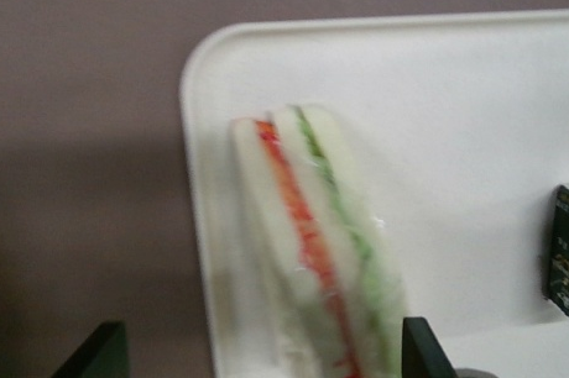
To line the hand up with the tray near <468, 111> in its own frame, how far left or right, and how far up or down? right 8.8 centimeters; up 6.5 centimeters
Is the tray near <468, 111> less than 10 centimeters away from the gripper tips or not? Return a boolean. false
